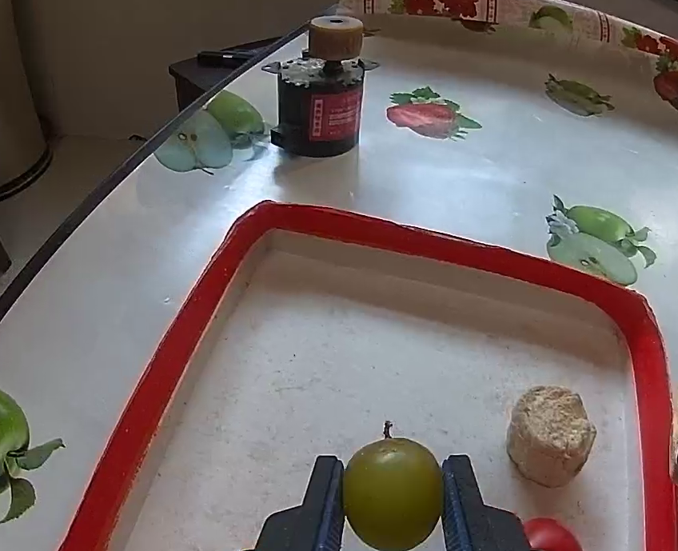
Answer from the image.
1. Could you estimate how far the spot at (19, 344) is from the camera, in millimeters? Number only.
194
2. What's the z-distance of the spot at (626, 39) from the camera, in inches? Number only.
16.5
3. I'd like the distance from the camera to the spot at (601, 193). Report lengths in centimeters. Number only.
32.4
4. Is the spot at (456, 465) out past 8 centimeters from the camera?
Yes.
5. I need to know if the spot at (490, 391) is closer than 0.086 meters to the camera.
No.
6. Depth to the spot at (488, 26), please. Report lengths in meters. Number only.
0.493
